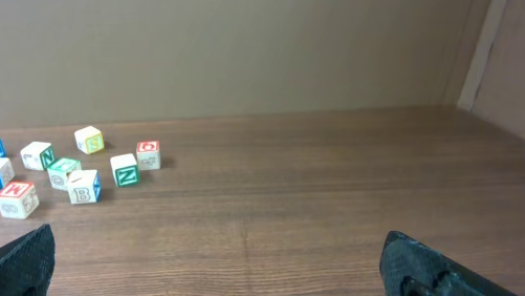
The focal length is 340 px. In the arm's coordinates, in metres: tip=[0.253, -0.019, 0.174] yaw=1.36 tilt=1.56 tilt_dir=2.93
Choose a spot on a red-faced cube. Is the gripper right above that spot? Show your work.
Red-faced cube: pixel (17, 201)
Spot straight below the gripper: below the image
Offset right in the image ≈ -0.230 m
Offset up in the image ≈ 0.234 m
Image right, in the arm's axes = (cos(yaw), sin(yaw)) = (cos(1.36), sin(1.36)) = (0.209, 0.978)
Image up, in the arm's axes = (-sin(yaw), cos(yaw)) = (-0.978, 0.209)
Move = offset right · image right + offset up · image up = -0.230 · (0.209, 0.978) + 0.234 · (-0.978, 0.209) = (-0.277, -0.176) m
Target = tip + move = (0.253, -0.019) + (-0.277, -0.176) = (-0.024, -0.195) m
Length of the move = √((-0.277)² + (-0.176)²) = 0.328 m
Lined up (within 0.02 m)? 0.328 ≥ 0.02, so no
